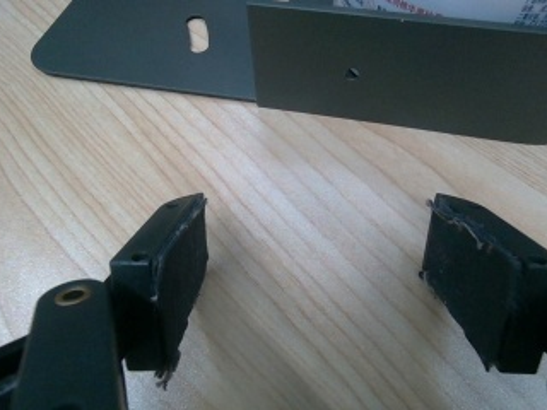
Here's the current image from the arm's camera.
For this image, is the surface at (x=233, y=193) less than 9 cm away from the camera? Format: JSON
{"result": false}
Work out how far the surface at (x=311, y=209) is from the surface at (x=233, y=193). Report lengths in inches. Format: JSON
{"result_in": 1.0}
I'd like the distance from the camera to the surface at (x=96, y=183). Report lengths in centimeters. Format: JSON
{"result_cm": 12.5}
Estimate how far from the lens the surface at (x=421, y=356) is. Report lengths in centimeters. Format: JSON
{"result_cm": 9.4}
